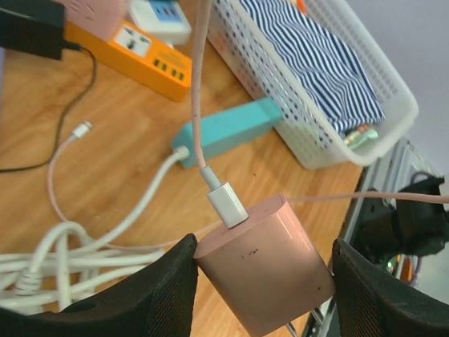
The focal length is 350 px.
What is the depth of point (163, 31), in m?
0.431
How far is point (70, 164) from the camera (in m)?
0.335
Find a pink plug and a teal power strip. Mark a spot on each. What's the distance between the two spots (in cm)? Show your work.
Pink plug: at (260, 261), depth ≈ 12.4 cm
Teal power strip: at (241, 123), depth ≈ 41.2 cm
Offset in the image plane ≈ 11.3 cm
Depth offset = 41.2 - 12.4 = 28.8 cm
Distance = sqrt(offset in the image plane^2 + depth offset^2) = sqrt(11.3^2 + 28.8^2) = 30.9 cm
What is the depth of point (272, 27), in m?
0.527
